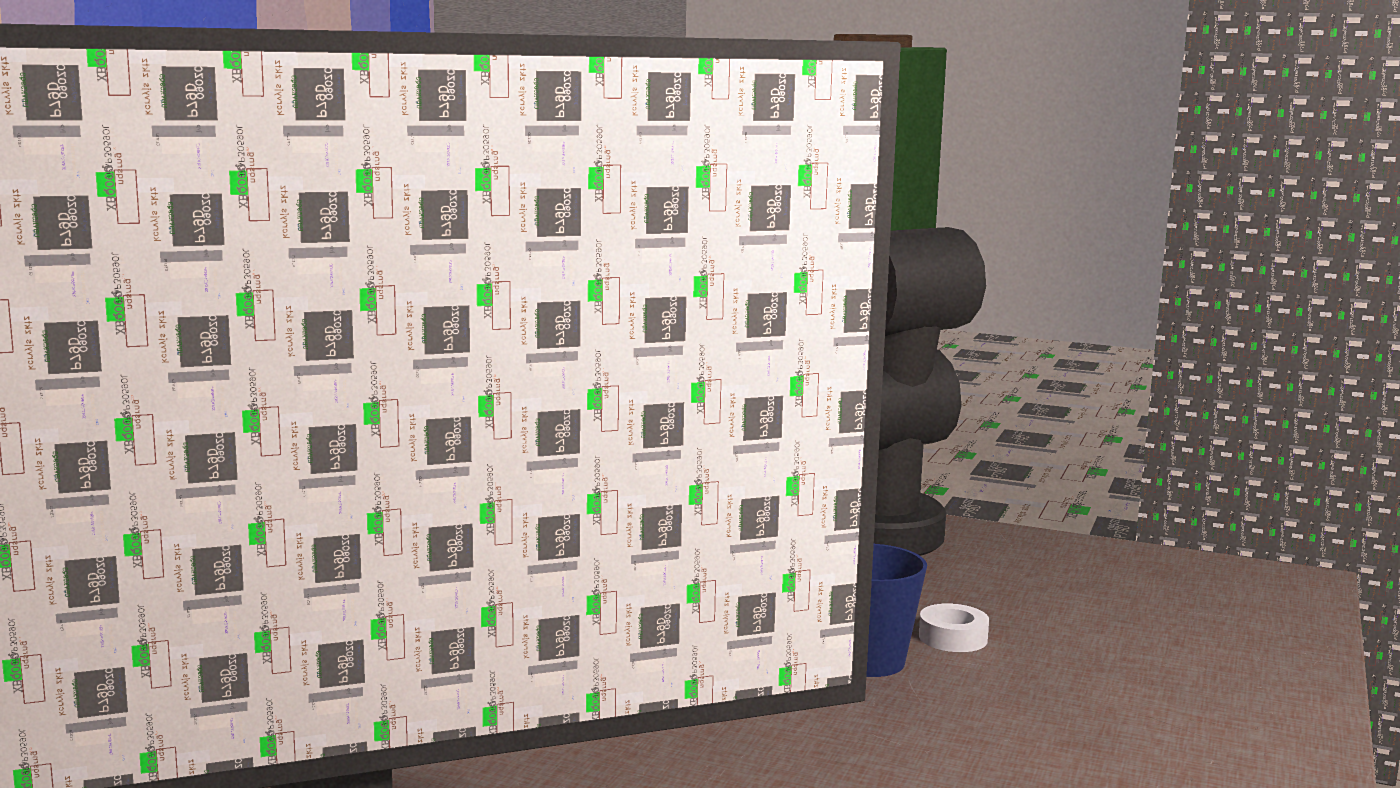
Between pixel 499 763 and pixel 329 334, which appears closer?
pixel 329 334

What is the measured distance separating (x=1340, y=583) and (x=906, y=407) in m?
0.427

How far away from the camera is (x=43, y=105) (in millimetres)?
581

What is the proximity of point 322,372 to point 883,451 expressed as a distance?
2.690 ft

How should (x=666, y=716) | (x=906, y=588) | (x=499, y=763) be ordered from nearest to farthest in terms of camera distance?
1. (x=666, y=716)
2. (x=499, y=763)
3. (x=906, y=588)

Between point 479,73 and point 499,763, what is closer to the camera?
point 479,73

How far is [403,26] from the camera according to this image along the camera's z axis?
1576 millimetres

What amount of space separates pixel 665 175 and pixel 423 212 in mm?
111

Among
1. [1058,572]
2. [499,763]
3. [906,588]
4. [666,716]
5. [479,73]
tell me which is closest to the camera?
[479,73]

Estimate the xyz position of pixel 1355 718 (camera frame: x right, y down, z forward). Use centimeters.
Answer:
(48.0, 23.8, 108.5)

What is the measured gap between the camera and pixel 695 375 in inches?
27.69

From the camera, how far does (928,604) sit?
4.205ft

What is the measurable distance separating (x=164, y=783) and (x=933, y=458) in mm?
3482

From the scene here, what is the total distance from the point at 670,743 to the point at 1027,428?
3.483 metres

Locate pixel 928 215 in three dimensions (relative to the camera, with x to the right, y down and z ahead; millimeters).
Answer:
(463, -362, 2999)

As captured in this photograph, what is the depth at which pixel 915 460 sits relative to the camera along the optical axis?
140.2 centimetres

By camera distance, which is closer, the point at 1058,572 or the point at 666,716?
the point at 666,716

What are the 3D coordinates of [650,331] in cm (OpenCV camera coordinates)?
(-2.3, -2.9, 69.0)

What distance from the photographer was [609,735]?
734 mm

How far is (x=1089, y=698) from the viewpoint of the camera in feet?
3.634

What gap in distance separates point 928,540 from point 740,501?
0.702 meters

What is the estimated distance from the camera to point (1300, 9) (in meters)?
2.124

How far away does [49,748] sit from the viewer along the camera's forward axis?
641mm
